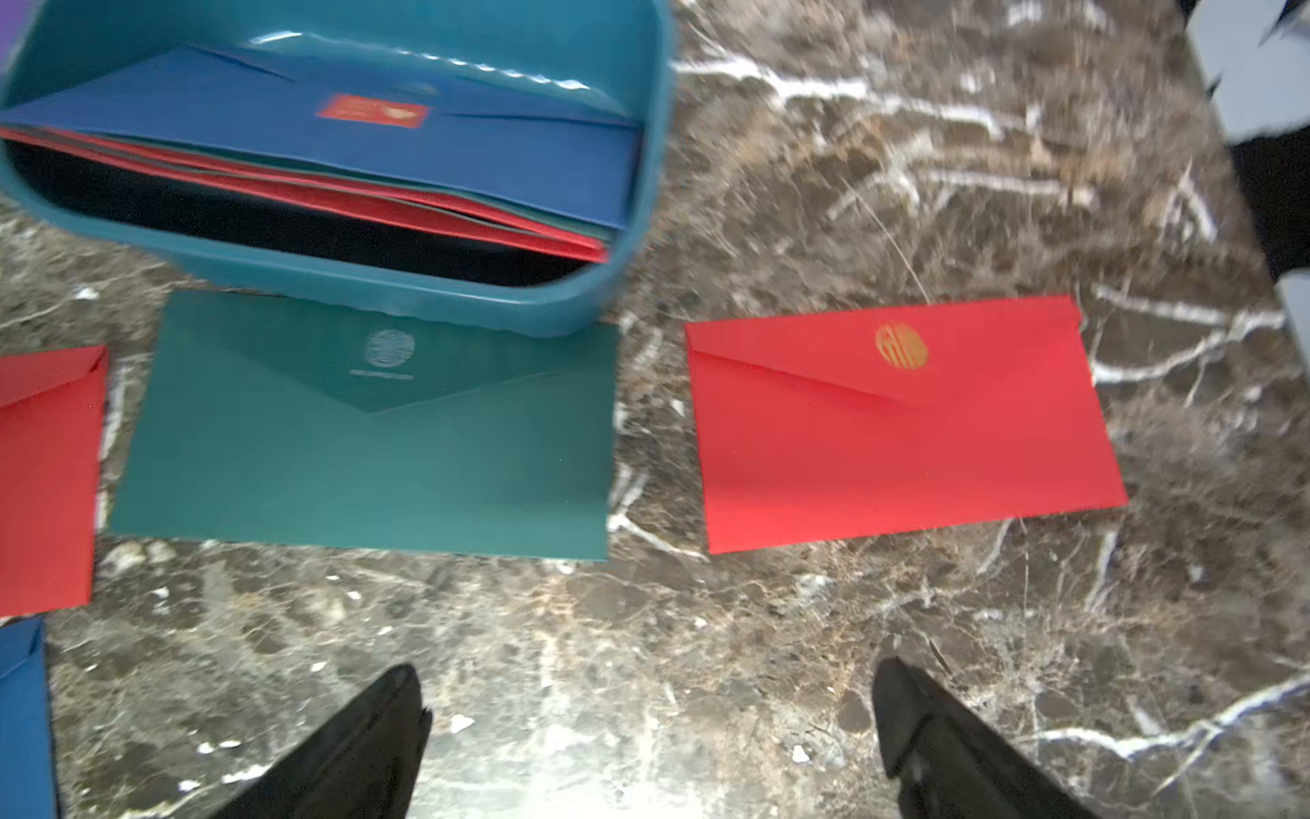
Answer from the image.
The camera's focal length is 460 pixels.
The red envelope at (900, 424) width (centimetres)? 11.0 cm
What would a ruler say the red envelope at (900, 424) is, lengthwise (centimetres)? 22.2 cm
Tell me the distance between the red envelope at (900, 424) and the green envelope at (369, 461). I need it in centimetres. 26.4 cm
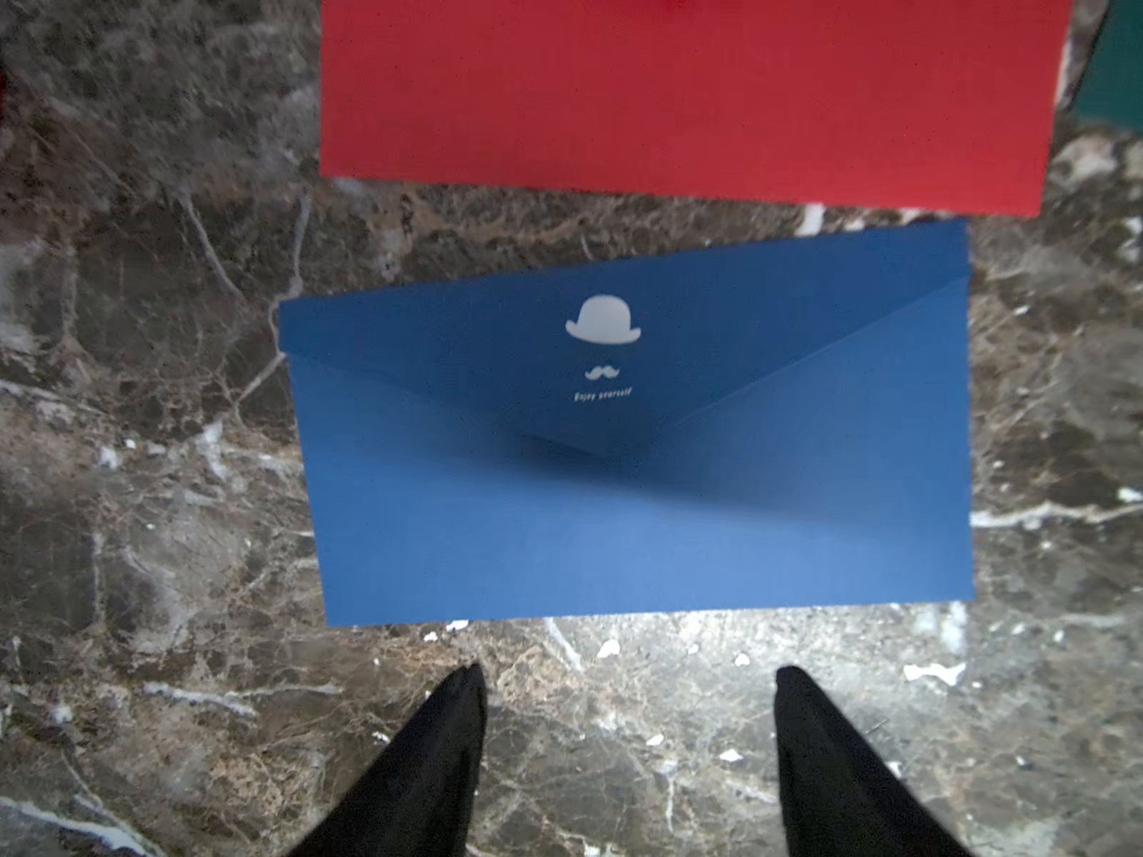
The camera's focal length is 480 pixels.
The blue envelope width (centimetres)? 10.9 cm
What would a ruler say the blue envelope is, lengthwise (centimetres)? 22.0 cm
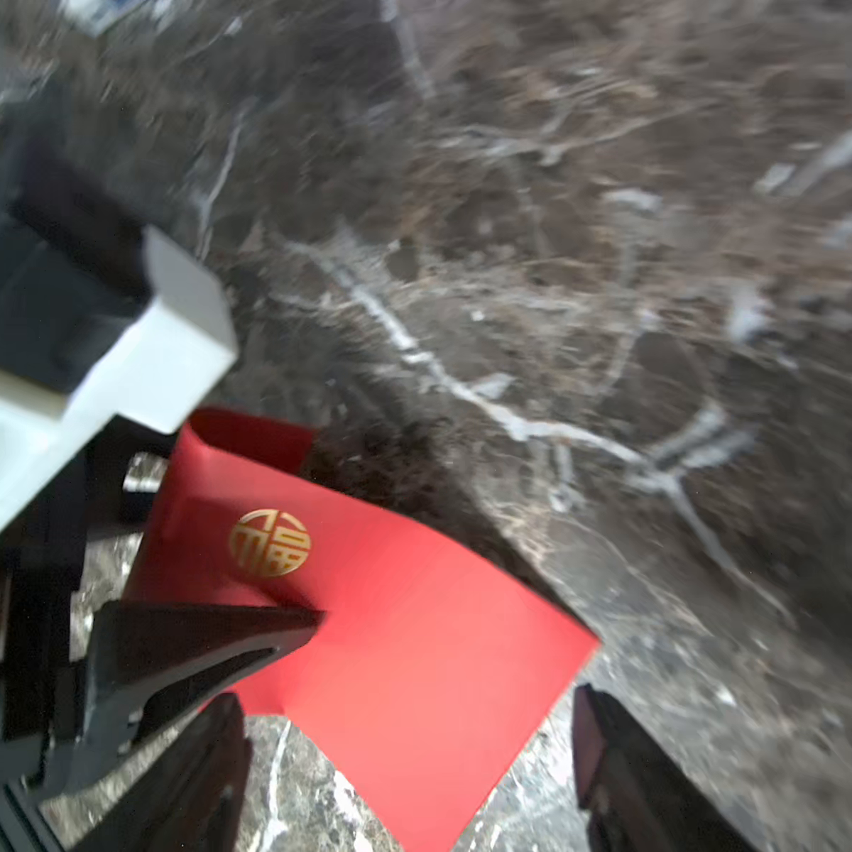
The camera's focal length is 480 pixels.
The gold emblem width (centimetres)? 2.5 cm
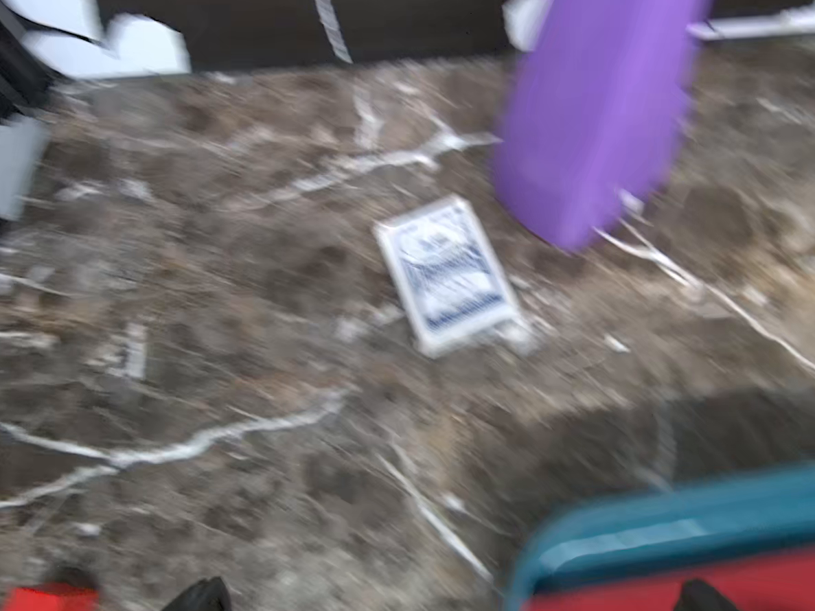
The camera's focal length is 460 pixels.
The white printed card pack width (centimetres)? 7.0 cm
